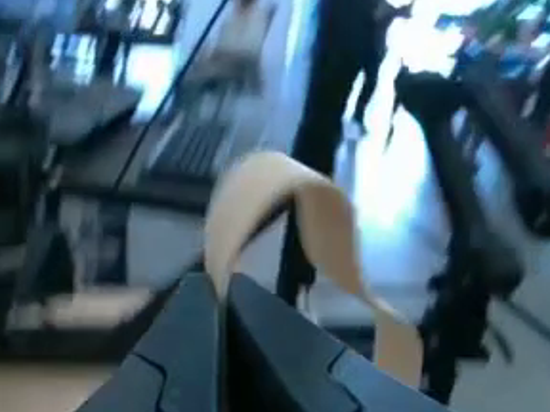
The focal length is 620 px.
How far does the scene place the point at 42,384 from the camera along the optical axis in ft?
2.206

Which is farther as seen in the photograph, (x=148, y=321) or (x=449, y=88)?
(x=449, y=88)

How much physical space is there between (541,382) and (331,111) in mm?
2105

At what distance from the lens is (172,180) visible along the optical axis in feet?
3.880

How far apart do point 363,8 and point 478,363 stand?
0.517 meters

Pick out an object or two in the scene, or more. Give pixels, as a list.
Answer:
- tan rubber band (302,218)

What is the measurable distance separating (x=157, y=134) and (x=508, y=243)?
0.880 metres

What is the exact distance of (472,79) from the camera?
2.730 ft

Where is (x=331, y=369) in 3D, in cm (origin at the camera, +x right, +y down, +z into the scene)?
(0.6, 1.8, 7.3)

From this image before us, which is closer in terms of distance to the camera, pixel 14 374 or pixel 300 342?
pixel 300 342

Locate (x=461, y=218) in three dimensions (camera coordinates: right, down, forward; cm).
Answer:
(22.8, 1.5, 84.0)

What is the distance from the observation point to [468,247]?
0.839 m

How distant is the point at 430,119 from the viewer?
33.80 inches

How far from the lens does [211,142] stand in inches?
54.68

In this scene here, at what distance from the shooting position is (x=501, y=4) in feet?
12.246

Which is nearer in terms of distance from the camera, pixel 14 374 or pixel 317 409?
pixel 317 409

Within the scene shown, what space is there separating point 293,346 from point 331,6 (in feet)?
1.934

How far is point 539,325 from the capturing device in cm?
287.0
